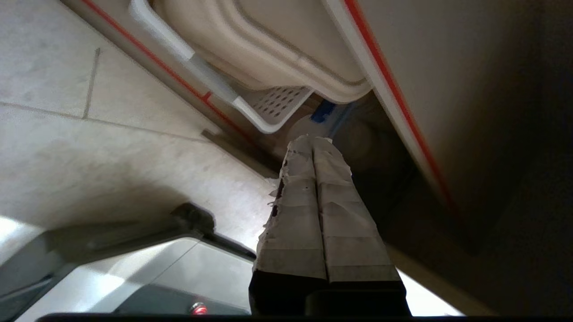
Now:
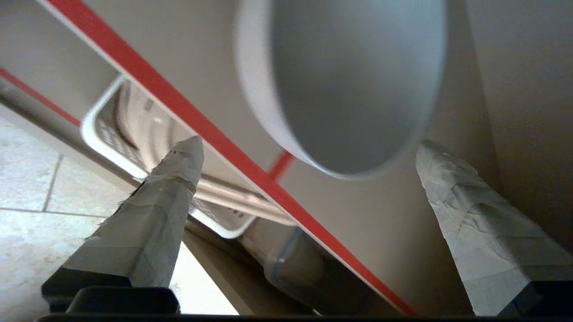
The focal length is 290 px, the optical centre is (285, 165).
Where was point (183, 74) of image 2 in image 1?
out of view
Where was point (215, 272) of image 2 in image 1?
[256, 165]
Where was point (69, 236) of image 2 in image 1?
[109, 145]
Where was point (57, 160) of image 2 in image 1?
[93, 67]
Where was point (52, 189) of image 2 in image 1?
[90, 97]
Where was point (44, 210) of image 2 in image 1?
[86, 117]
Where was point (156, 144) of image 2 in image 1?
out of view
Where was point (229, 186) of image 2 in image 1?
[285, 44]
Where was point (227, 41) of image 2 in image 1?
out of view
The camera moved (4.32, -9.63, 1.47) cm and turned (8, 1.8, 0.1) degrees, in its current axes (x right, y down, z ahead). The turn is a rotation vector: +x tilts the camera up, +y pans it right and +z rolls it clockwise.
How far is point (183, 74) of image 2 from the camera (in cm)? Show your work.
In image 1: out of view, so can't triangulate
Estimated depth ≈ 13.7 cm
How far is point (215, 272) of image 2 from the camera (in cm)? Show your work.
In image 1: (256, 165)
Lens distortion: small
Corrected for the turn = (256, 165) rotated by (-8, -1.8, -0.1) degrees = (246, 206)
Shift in y = 206 - 272 = -66 px
Pixels from centre = 206 - 165 = 41 px
Depth = (focal length * move down - pixels from centre * move ahead) / shift = (290 * (-9.63) - 41 * 1.47) / (-66) = (-2792.7 - 60.27) / (-66) = -2852.97 / (-66) = 43.2 cm
